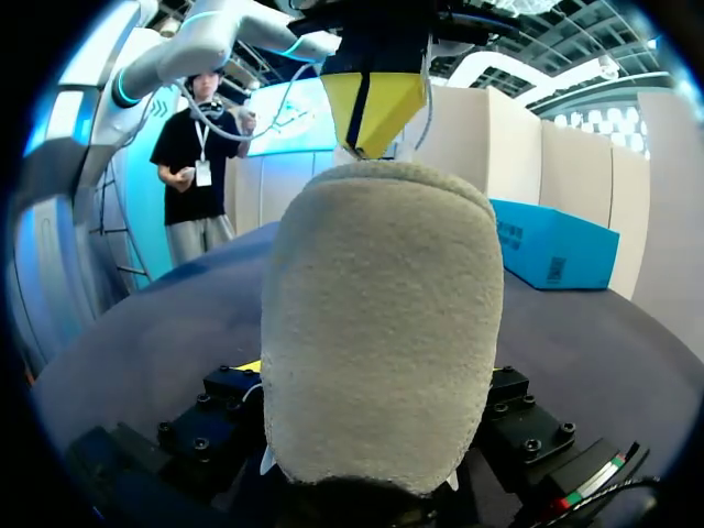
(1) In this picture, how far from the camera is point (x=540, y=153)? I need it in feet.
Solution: Depth: 4.9 ft.
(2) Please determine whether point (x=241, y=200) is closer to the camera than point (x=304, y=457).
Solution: No.
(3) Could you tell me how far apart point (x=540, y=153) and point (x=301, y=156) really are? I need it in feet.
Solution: Close to 7.0 ft.
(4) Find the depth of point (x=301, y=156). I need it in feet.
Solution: 5.4 ft.
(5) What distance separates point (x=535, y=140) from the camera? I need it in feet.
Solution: Somewhere near 4.7 ft.
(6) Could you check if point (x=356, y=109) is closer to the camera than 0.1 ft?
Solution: No.
